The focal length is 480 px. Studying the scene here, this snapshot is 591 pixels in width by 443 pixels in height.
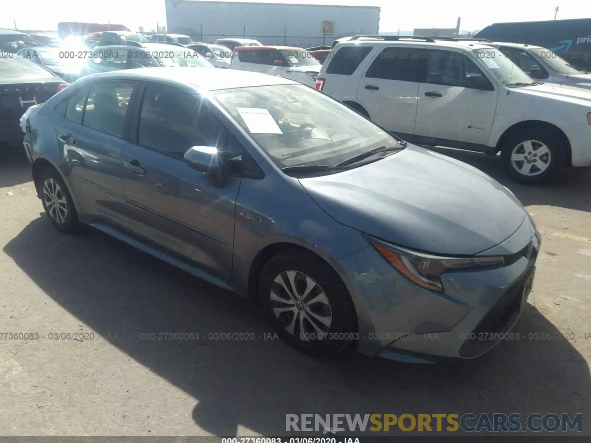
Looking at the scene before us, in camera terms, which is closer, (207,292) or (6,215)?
(207,292)

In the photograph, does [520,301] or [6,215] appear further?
[6,215]

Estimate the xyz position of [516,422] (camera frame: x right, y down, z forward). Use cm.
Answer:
(119, 108, 257)

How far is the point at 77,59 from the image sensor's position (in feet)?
44.1

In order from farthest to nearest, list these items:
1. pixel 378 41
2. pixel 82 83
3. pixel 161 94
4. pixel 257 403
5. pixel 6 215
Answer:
pixel 378 41 → pixel 6 215 → pixel 82 83 → pixel 161 94 → pixel 257 403

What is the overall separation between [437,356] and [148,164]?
7.82 feet

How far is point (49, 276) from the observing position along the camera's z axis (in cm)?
399

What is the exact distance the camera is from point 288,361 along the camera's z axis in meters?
3.01

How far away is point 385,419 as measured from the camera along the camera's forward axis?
2587 millimetres

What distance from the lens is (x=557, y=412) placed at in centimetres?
262

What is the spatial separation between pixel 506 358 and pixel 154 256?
8.60ft

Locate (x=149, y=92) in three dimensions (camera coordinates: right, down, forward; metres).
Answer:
(-1.14, -1.01, 3.71)

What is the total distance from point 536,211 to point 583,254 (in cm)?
120

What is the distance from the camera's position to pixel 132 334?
3.26 metres

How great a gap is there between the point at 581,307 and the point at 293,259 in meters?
2.33

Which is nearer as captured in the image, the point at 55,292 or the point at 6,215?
the point at 55,292

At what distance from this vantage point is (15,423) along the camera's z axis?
252 centimetres

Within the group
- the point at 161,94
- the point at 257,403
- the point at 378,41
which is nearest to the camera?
the point at 257,403

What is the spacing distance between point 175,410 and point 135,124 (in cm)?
219

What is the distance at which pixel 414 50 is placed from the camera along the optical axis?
7495 millimetres

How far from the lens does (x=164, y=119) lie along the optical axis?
3568mm

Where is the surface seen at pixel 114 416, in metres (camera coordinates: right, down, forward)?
(-0.98, 1.06, 2.57)

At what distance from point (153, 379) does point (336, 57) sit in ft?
22.3
